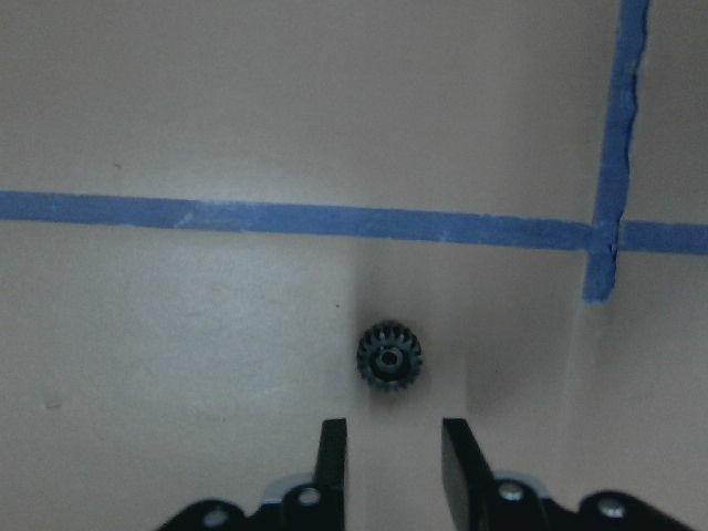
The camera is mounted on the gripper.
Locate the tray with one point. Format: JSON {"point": null}
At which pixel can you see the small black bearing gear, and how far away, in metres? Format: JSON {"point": [387, 354], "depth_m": 0.175}
